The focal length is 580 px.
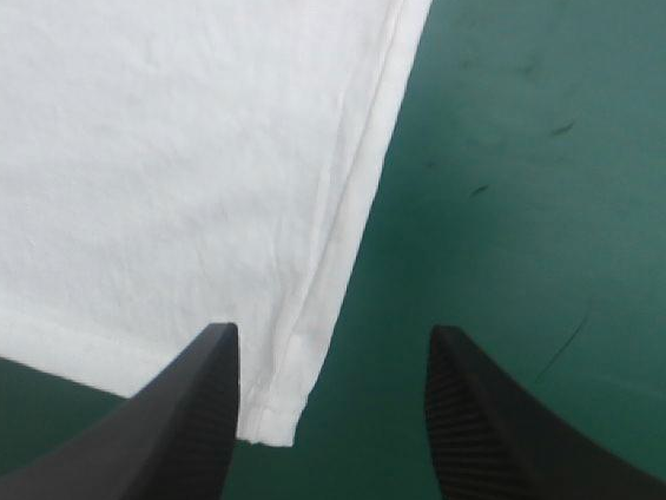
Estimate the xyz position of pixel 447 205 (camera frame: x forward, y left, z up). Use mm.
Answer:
(206, -40, 16)

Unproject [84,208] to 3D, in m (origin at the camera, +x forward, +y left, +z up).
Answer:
(0.218, 0.093, 0.016)

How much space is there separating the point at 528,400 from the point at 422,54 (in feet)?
0.439

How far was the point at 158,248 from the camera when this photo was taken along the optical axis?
219 mm

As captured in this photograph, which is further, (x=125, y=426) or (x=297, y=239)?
(x=297, y=239)

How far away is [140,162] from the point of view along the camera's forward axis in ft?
0.684

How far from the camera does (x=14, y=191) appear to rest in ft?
0.715

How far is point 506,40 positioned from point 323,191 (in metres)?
0.078

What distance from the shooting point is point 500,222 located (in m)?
0.205

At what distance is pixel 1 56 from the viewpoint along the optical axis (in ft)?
0.665

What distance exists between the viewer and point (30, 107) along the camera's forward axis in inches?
8.16

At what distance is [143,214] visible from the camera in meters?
0.216

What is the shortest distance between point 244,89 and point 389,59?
50 mm

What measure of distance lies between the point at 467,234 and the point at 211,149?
0.095 meters

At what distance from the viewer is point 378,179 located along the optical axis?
201 millimetres

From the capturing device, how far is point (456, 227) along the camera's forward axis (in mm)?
207

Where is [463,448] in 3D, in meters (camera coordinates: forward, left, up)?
(0.097, -0.021, -0.032)

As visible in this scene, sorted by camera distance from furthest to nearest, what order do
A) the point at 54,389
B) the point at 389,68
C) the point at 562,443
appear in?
the point at 54,389, the point at 389,68, the point at 562,443

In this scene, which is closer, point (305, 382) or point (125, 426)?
point (125, 426)

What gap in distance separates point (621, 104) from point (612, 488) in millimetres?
155

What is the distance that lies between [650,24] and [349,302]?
0.135m

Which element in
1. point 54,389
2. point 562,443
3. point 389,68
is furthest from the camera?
point 54,389

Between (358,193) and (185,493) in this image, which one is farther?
(358,193)
